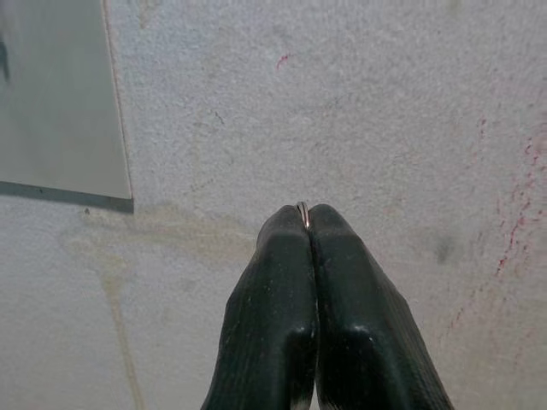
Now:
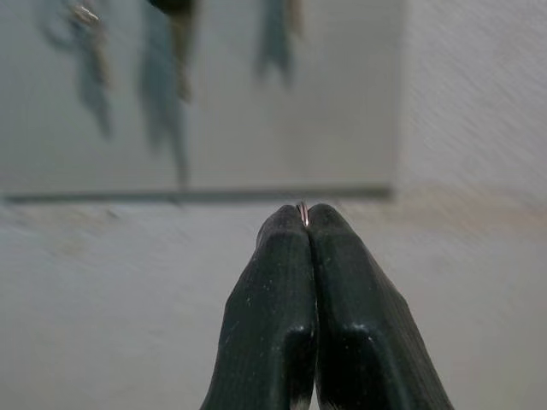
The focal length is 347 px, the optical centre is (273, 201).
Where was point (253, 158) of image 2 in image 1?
out of view
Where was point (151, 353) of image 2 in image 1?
out of view
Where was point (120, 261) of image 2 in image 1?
out of view
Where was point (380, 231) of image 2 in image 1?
[53, 211]
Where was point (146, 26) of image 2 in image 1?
out of view
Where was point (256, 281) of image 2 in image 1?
on the gripper
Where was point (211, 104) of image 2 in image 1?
out of view
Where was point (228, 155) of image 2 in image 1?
out of view
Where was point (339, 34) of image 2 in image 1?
out of view
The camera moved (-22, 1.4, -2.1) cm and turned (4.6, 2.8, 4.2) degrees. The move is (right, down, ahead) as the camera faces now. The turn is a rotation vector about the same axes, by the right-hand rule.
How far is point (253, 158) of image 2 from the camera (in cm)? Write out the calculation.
Same point in image 1: out of view, so can't triangulate
Depth by eye ≈ 22.5 cm
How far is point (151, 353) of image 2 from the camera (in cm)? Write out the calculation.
Same point in image 1: out of view, so can't triangulate
Depth by eye ≈ 31.2 cm
